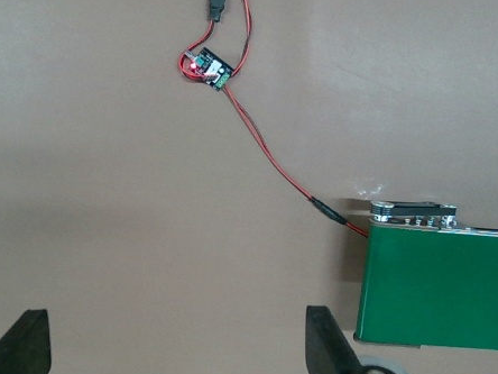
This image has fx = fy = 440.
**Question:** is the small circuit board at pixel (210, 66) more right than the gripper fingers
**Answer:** yep

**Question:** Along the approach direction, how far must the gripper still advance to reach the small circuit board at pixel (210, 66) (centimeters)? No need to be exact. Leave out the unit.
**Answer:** 40

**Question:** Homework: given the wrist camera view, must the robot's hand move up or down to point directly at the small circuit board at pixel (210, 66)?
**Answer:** up

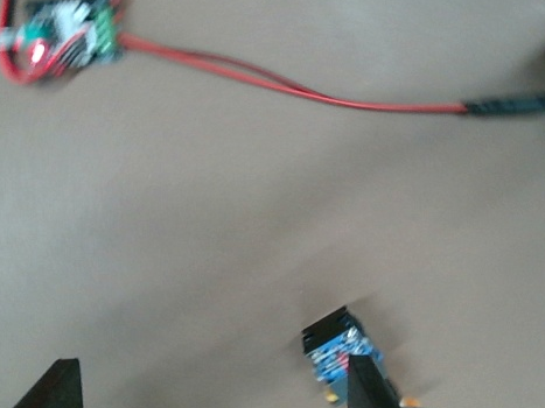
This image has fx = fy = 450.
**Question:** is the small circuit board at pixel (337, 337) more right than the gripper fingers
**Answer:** yep

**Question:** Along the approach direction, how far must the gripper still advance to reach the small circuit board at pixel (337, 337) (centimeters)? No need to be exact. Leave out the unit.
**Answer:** 8

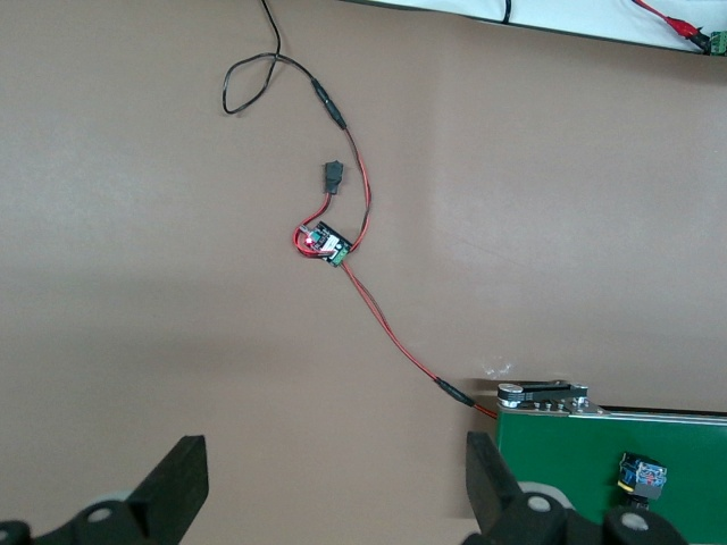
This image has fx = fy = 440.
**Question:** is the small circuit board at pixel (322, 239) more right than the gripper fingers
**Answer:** nope

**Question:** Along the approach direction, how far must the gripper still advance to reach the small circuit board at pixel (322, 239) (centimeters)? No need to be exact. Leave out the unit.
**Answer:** 37

